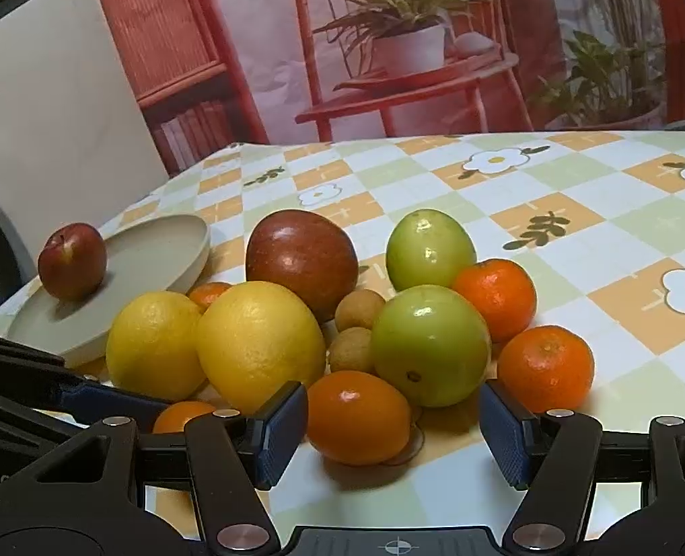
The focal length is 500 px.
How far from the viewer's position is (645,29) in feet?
2.92

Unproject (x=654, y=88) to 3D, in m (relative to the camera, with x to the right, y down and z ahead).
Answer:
(0.732, -0.456, 0.965)

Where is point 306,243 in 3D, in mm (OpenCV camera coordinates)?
(-18, -17, 250)

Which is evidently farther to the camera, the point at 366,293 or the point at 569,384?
the point at 366,293

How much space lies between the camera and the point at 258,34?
841 millimetres

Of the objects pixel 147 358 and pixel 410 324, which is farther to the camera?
pixel 147 358

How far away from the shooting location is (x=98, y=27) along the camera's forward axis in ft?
3.38

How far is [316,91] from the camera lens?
913 millimetres

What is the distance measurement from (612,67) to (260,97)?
769 mm

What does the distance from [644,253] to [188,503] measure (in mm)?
258

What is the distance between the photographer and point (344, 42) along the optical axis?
2.858ft

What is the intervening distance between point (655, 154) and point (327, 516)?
343 mm

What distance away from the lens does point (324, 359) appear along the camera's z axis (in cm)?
21.9

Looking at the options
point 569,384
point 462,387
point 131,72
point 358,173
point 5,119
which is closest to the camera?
point 569,384

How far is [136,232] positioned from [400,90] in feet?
2.14

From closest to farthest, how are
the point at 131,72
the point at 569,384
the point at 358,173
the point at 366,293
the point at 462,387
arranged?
the point at 569,384
the point at 462,387
the point at 366,293
the point at 358,173
the point at 131,72

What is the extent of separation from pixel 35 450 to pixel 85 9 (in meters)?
1.27

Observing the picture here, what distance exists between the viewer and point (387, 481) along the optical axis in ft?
0.58

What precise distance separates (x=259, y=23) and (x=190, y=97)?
0.617ft

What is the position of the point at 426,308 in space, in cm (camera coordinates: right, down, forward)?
(3.1, 1.2, 18.6)

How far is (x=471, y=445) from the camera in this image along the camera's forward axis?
178 millimetres

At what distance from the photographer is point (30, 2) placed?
963mm

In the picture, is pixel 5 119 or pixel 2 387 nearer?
pixel 2 387
